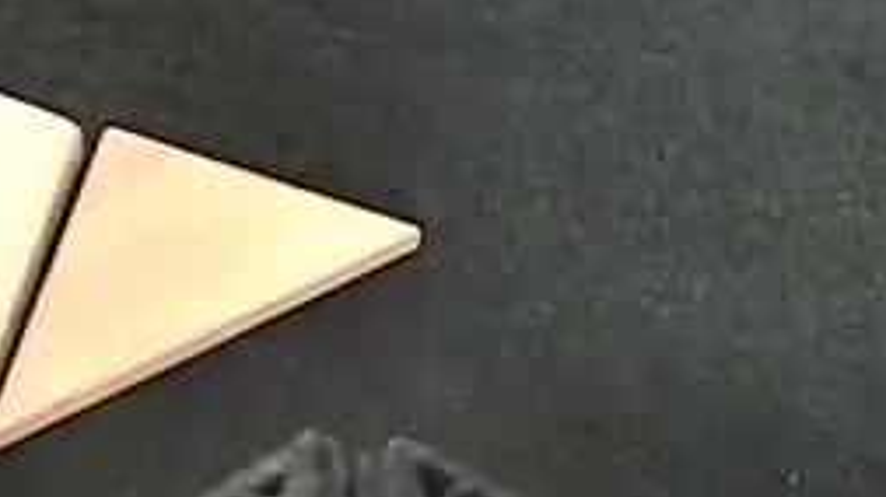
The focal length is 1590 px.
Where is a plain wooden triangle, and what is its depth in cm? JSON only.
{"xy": [187, 271], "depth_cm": 16.6}
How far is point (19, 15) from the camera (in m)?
0.177
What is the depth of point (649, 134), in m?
0.186
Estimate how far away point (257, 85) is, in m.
0.179
